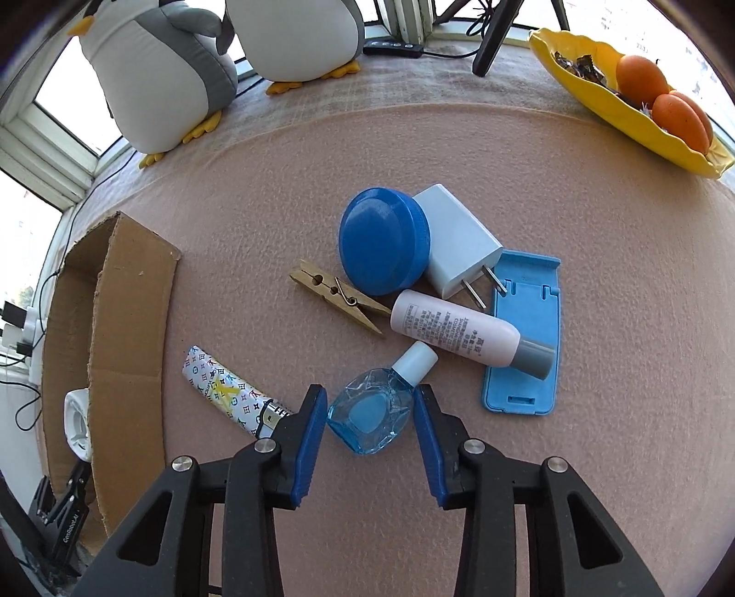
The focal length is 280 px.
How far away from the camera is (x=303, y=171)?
175 millimetres

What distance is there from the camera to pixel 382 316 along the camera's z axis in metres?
0.137

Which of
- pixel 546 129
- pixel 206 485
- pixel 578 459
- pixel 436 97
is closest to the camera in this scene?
pixel 206 485

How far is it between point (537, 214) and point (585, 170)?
69 mm

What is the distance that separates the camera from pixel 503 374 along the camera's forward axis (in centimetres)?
11.6

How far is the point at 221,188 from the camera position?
191mm

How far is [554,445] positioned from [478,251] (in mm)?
99

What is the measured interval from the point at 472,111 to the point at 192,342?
260mm

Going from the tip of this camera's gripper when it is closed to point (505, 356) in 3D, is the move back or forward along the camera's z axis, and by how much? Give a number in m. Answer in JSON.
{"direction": "back", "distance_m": 0.027}

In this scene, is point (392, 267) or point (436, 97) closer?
point (392, 267)

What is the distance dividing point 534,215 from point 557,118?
122 millimetres

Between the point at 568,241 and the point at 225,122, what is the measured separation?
0.340 m

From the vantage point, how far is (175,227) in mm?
194

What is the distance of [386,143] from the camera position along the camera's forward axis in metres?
0.167

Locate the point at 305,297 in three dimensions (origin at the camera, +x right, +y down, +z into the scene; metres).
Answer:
(-0.034, -0.012, 0.149)

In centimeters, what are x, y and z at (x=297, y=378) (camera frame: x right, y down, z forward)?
(-3.6, 3.0, 13.9)

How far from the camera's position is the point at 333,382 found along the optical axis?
0.443 ft

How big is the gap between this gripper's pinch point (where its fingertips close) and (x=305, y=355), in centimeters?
4.0

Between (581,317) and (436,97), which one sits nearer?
(581,317)

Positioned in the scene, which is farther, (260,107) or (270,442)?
(260,107)

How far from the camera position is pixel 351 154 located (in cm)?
17.1

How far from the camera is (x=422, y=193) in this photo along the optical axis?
0.127m

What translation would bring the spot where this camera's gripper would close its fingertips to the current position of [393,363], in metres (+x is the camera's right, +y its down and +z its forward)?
(0.010, -0.016, 0.002)

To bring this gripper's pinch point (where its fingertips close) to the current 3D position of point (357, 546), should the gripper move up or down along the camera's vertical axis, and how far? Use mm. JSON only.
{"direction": "down", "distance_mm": 80}

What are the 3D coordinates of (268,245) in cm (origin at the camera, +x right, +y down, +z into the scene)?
(-6.2, -4.6, 16.4)

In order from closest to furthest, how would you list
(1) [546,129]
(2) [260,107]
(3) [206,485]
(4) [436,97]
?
(3) [206,485] → (1) [546,129] → (4) [436,97] → (2) [260,107]

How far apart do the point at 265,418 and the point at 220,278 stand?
9.6 cm
